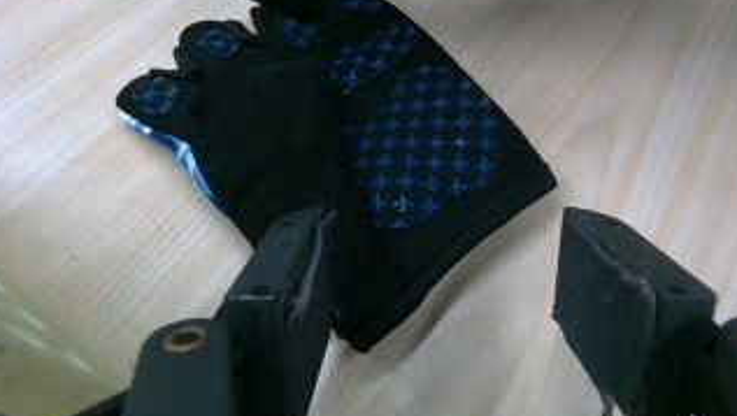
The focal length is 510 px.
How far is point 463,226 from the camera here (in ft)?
0.397

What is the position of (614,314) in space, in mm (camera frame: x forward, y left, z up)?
(75, -38, -17)

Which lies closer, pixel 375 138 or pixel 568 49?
pixel 375 138

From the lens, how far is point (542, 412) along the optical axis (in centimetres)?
11.1

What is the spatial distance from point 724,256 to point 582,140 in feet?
0.161

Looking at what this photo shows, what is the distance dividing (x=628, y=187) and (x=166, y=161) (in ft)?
0.444

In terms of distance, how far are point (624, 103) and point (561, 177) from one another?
3.6 centimetres

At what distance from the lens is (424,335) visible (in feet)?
0.401

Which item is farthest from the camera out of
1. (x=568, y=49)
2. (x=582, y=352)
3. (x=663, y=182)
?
(x=568, y=49)

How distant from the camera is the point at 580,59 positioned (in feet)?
0.534

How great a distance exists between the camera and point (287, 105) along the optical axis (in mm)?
133

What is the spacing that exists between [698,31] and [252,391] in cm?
18.1

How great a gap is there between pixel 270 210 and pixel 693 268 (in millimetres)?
107

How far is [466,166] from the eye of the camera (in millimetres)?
118

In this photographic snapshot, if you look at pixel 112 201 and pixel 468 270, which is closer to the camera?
pixel 468 270

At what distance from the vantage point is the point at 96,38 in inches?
7.34

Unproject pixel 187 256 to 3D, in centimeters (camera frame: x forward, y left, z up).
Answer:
(13.9, 4.8, -1.3)

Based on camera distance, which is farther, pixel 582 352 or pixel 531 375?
pixel 531 375

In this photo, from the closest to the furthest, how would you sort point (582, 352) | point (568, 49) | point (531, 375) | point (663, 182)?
point (582, 352), point (531, 375), point (663, 182), point (568, 49)

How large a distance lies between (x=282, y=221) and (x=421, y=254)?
3.0 centimetres

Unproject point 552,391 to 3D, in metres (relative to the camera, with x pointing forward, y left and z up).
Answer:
(0.113, -0.042, -0.042)

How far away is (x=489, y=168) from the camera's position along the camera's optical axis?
122mm

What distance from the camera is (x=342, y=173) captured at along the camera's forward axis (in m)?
0.117
